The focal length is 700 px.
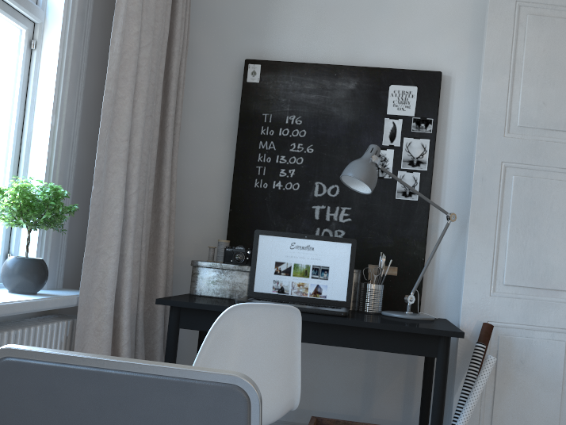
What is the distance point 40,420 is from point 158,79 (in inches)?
90.0

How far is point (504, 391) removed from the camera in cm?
310

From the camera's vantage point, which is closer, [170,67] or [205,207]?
[170,67]

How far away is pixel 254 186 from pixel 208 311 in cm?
87

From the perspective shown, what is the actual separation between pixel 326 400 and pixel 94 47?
1.92 m

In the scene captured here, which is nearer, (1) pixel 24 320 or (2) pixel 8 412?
(2) pixel 8 412

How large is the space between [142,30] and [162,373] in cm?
209

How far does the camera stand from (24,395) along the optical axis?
1.04 metres

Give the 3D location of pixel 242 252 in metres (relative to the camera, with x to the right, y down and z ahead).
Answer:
(-0.17, 0.17, 3.06)

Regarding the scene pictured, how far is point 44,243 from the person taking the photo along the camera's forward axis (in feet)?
8.74

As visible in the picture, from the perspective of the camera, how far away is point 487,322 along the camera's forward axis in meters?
3.12

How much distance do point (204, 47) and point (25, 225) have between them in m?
1.56

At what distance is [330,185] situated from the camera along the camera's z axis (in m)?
3.35

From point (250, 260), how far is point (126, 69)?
37.4 inches

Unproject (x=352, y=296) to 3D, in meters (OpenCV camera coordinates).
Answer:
(0.31, 0.38, 3.13)

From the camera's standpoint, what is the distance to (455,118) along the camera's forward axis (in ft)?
11.0

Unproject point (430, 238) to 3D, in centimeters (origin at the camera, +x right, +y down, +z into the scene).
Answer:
(70, 12, 333)

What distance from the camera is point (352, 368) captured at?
10.9ft

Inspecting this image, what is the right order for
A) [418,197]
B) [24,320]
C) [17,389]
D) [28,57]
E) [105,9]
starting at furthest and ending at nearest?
[418,197] → [105,9] → [28,57] → [24,320] → [17,389]

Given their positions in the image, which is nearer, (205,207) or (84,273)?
(84,273)

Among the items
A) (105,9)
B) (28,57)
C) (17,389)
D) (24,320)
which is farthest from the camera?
(105,9)

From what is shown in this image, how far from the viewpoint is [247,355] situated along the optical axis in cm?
212

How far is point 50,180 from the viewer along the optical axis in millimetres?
2678
